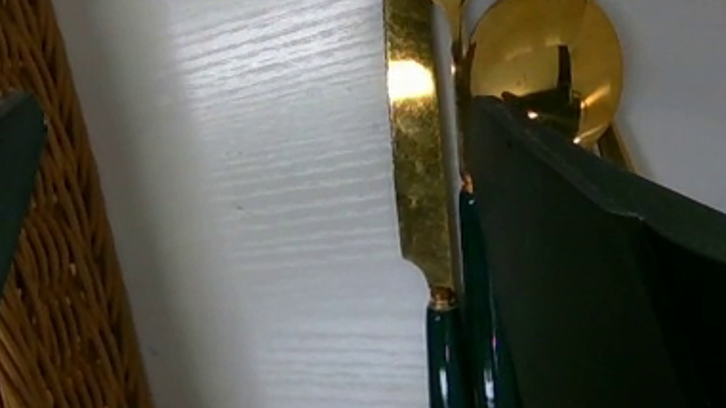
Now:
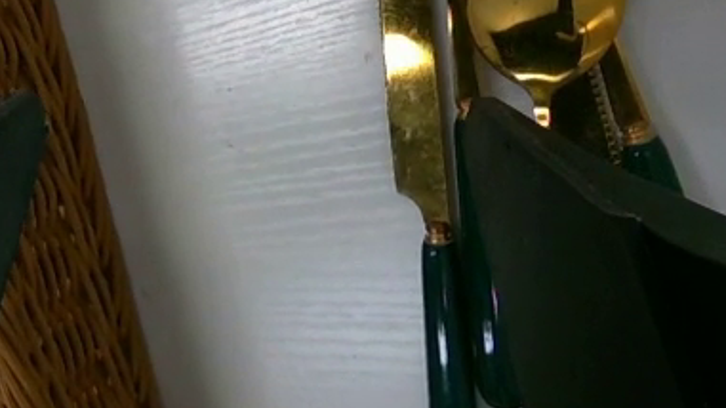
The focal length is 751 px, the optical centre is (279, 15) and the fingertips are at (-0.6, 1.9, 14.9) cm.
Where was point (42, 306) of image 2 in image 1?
[54, 363]
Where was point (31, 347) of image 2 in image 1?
[44, 406]
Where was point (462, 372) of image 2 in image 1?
out of view
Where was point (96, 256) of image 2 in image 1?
[105, 313]
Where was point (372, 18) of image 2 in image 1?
[380, 88]
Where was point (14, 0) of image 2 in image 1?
[30, 62]
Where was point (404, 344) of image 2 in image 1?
[408, 404]
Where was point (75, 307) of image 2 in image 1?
[85, 364]
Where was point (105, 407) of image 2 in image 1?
out of view
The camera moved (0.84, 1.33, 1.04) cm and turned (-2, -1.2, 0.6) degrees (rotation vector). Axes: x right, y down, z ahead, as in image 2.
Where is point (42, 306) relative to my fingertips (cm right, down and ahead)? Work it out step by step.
Match in image 1: (54, 363)
Lens distortion: small
Without the rotation = (54, 363) rotated by (2, 1.2, -0.6) degrees = (78, 332)
Parallax in x = 78 - 42 = 36 px
Pixels from centre = 78 - 279 = -201 px
Depth = (focal length * move right - pixels from centre * move ahead) / parallax = (751 * 0.84 - (-201) * 1.04) / 36 = (630.84 - (-209.04)) / 36 = 839.88 / 36 = 23.3 cm
Right of the camera = (x - centre x) * depth / focal length = (42 - 279) * 23.3 / 751 = -7.4 cm
Down from the camera = (y - centre y) * depth / focal length = (306 - 15) * 23.3 / 751 = 9.0 cm
From the fingertips = (right, down, depth) - fingertips = (-7.4, 9.0, 23.3) - (-0.6, 1.9, 14.9) = (-6.8, 7.1, 8.4) cm
Between the fingers? no
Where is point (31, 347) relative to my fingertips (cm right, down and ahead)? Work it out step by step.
Match in image 1: (44, 406)
Lens distortion: small
Without the rotation = (44, 406) rotated by (2, 1.2, -0.6) degrees = (69, 373)
Parallax in x = 69 - 31 = 38 px
Pixels from centre = 69 - 279 = -210 px
Depth = (focal length * move right - pixels from centre * move ahead) / parallax = (751 * 0.84 - (-210) * 1.04) / 38 = (630.84 - (-218.4)) / 38 = 849.24 / 38 = 22.3 cm
Right of the camera ≈ -7.5 cm
Down from the camera ≈ 10.0 cm
From the fingertips = (right, down, depth) - fingertips = (-7.5, 10.0, 22.3) - (-0.6, 1.9, 14.9) = (-6.9, 8.1, 7.4) cm
Between the fingers? no
